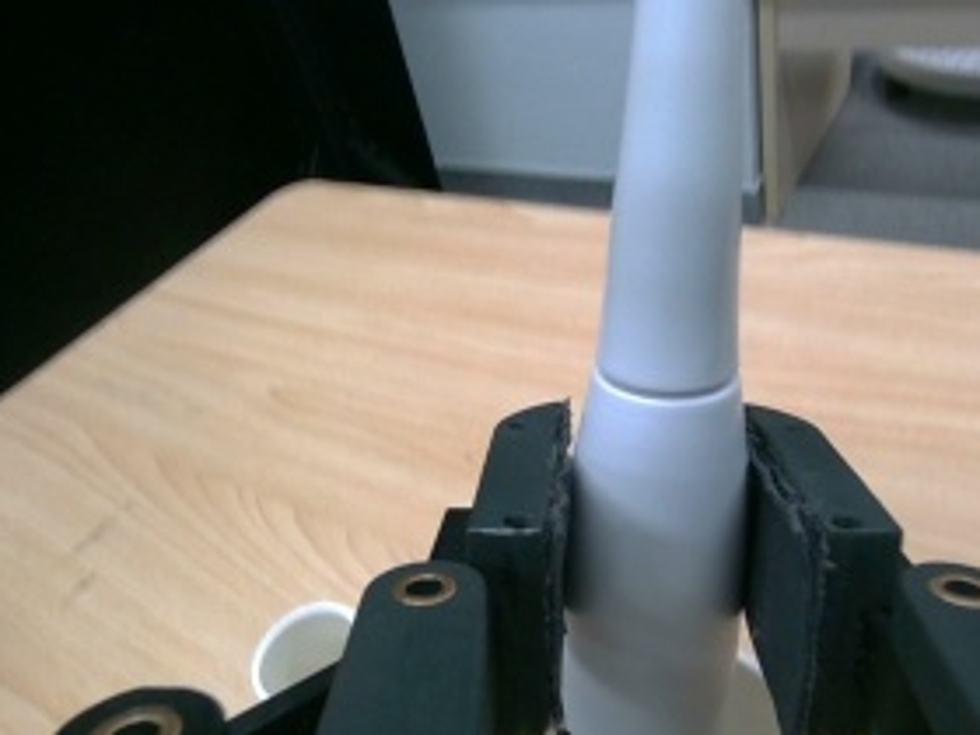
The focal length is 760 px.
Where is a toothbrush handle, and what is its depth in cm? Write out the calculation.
Pixel: (652, 474)
Edges: (584, 416), (744, 424)
Size in pixels = √((744 − 584)² + (424 − 416)²) = 160 px
True size ≈ 1.8 cm
Depth = focal length × true size / size in pixels = 760 × 1.8 / 160 = 8.6 cm
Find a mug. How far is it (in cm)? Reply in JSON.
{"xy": [302, 645], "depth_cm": 15.1}
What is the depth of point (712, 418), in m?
0.084
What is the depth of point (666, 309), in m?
0.081
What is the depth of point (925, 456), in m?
0.272
